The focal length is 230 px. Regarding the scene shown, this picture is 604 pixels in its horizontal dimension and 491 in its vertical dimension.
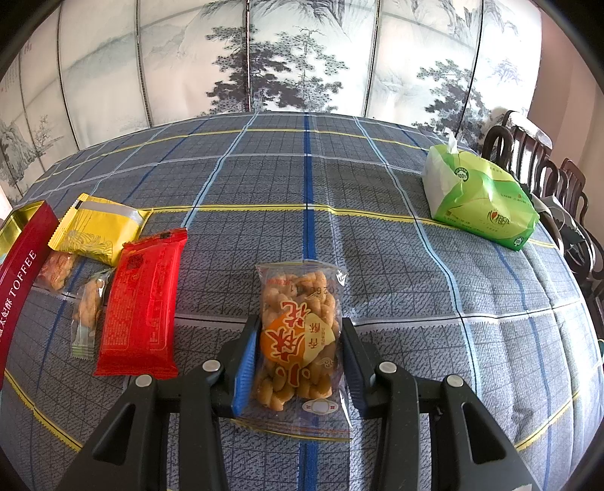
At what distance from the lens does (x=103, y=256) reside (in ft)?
0.462

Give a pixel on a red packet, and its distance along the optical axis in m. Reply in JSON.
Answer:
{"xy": [141, 306], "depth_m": 0.115}

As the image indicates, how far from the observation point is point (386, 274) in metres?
0.152

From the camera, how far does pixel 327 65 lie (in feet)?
2.150

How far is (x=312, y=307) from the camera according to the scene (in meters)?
0.109

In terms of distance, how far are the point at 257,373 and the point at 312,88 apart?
38.28 inches

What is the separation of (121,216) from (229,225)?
4.12 inches

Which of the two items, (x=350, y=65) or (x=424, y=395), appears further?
(x=350, y=65)

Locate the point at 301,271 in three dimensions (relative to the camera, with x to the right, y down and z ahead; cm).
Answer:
(0.2, 0.6, 12.7)

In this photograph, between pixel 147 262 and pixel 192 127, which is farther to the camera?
pixel 192 127

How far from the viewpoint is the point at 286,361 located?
0.094 meters

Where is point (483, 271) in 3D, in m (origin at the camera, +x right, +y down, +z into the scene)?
(0.165, 0.009, 0.158)

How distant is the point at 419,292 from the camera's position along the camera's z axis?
0.142 m

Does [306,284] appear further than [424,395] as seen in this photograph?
Yes

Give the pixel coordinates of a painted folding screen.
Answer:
[302,56]

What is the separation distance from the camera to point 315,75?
0.685m

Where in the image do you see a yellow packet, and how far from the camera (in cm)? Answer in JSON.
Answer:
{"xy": [100, 230], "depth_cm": 14.6}

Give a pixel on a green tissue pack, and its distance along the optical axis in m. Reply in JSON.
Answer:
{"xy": [479, 196], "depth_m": 0.160}

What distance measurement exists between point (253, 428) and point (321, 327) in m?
0.061

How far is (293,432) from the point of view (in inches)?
3.35

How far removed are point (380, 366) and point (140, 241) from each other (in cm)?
17.8
